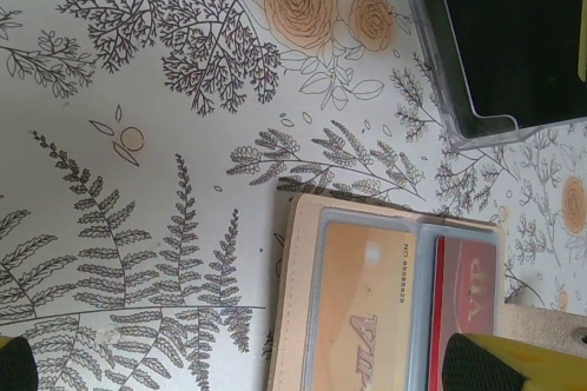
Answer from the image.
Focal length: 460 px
1. By how much, and which way, is the red card at column 465, row 262 off to the side of the gripper, in inches? Round it.
right 4 inches
2. If the hand keeps moving straight where it points, how far until the fingertips are level with the red card at column 465, row 262, in inches? Round it.
roughly 4 inches
